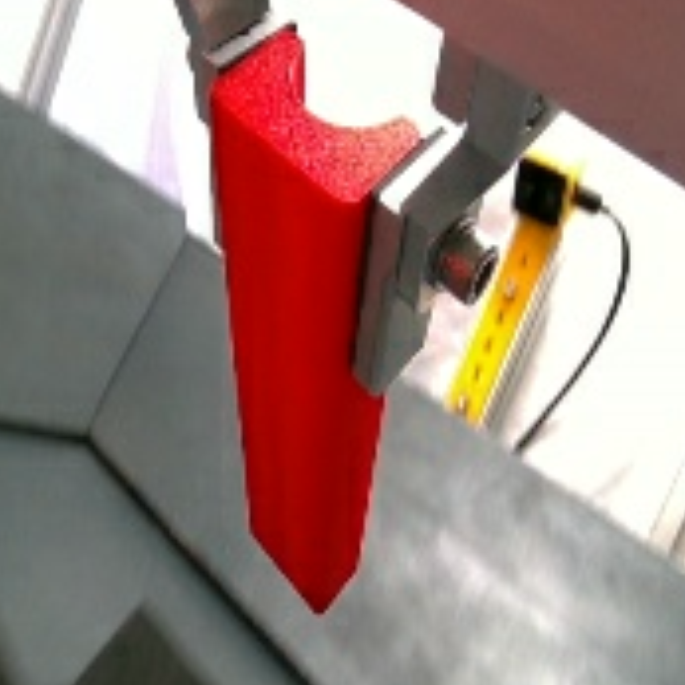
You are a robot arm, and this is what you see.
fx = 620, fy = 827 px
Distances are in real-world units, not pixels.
Straight-line distance, the spot at pixel <61, 302> to the spot at pixel <61, 188>: 3 inches.
The camera is separated from the spot at pixel <61, 302> by 18 inches.
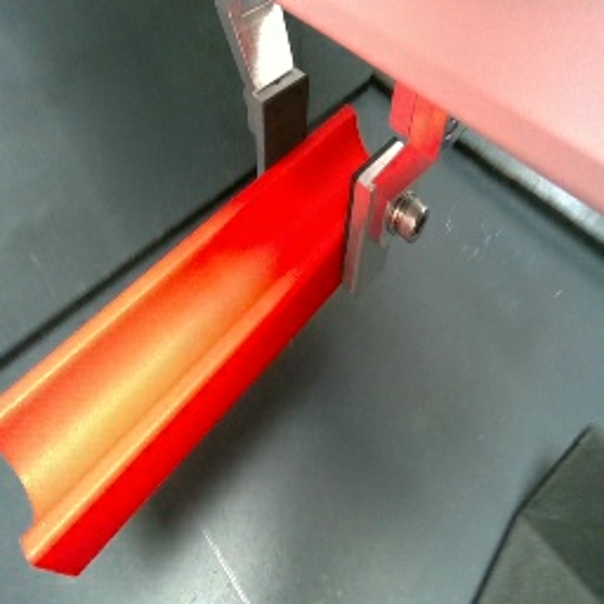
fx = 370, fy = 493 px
Straight-line distance, the spot at pixel <546, 534> to the spot at pixel <154, 574>: 6 inches.
The camera is separated from the spot at pixel <154, 574> by 6 inches.
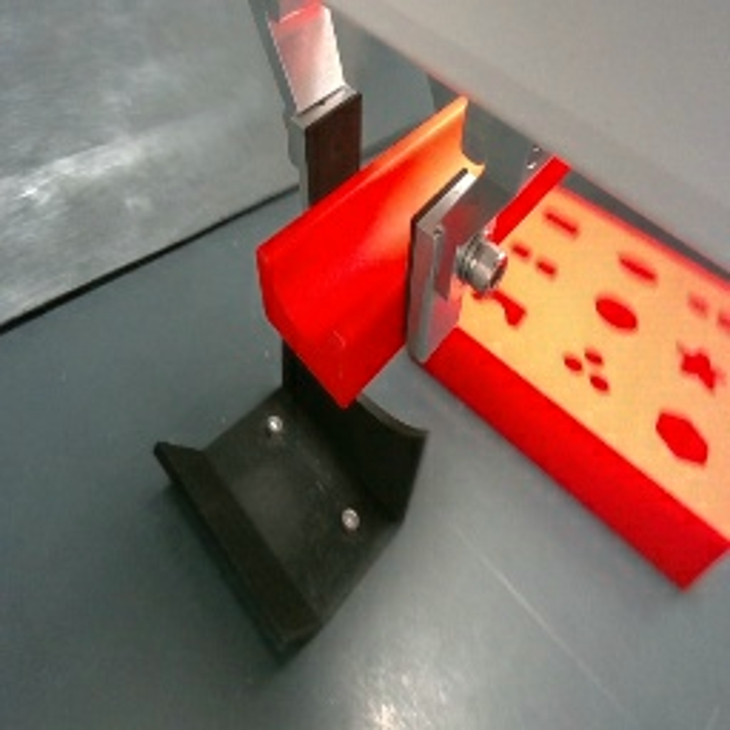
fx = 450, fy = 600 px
Straight-line distance, the spot at pixel <192, 534> to the spot at pixel <335, 72>: 9 inches.
The camera is separated from the spot at pixel <152, 469> by 12 inches.
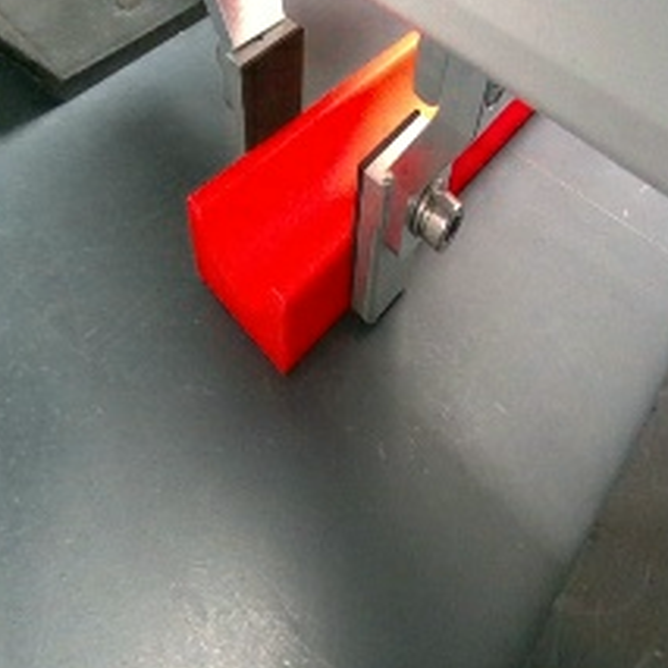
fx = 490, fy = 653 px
Straight-line distance, the spot at pixel <613, 562> to the spot at pixel <101, 569>: 4 inches.
The camera is separated from the spot at pixel <101, 569> by 4 inches.
